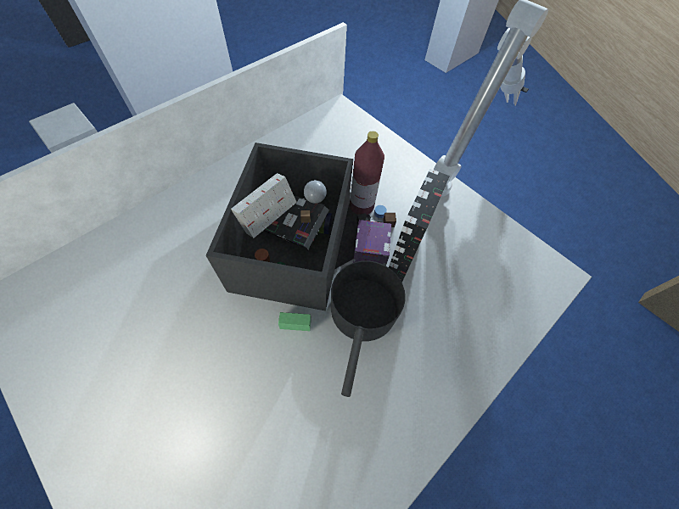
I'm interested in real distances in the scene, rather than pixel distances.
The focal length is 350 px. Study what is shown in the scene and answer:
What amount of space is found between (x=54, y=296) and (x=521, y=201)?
98.50 inches

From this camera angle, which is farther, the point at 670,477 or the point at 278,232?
the point at 670,477

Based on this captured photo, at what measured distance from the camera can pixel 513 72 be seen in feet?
3.67

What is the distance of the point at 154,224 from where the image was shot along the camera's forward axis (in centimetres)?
114.9

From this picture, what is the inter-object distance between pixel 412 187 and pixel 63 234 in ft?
3.77

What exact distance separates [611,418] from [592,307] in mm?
587

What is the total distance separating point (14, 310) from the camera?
0.98 metres

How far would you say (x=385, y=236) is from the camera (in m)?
1.08

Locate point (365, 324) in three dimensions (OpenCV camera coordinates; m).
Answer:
(0.075, 0.202, 1.004)

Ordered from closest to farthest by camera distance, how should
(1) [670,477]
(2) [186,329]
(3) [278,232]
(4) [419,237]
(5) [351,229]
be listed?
(4) [419,237] → (2) [186,329] → (3) [278,232] → (5) [351,229] → (1) [670,477]

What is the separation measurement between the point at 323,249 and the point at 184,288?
1.428 feet

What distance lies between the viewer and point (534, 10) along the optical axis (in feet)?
2.69

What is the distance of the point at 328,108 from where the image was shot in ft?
4.84

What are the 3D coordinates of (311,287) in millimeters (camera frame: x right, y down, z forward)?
(-71, 84, 894)

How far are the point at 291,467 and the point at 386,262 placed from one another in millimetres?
599

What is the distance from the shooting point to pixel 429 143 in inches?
102.25

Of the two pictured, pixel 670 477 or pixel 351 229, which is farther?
pixel 670 477

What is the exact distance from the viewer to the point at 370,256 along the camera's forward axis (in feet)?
3.48

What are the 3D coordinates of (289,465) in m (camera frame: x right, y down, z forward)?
(-0.118, 0.500, 0.828)

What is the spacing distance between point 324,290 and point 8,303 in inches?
35.85

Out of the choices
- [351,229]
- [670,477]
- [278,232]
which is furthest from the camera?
[670,477]

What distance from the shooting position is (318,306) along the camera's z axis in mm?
1003

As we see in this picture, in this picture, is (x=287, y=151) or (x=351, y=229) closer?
(x=287, y=151)
